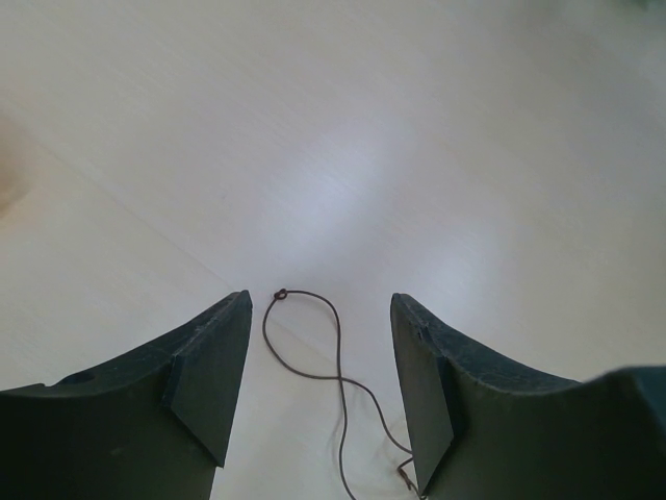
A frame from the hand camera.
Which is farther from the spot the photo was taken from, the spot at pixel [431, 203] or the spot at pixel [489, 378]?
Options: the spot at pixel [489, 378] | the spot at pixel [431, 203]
the spot at pixel [431, 203]
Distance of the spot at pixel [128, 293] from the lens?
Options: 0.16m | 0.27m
0.27m
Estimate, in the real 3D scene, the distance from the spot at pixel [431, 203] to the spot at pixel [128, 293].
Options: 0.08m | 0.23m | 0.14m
0.23m
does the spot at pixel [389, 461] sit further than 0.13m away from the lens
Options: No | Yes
Yes
